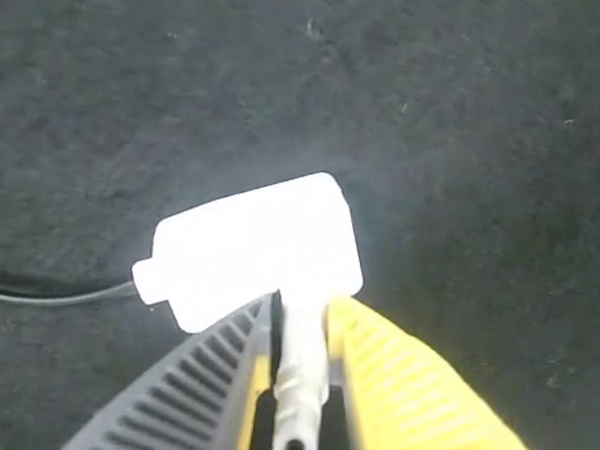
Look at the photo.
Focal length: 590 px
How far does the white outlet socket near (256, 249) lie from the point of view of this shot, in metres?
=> 0.15
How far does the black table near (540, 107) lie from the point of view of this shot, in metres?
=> 0.16
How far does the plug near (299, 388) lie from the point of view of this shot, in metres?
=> 0.11
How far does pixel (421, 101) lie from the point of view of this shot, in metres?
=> 0.16
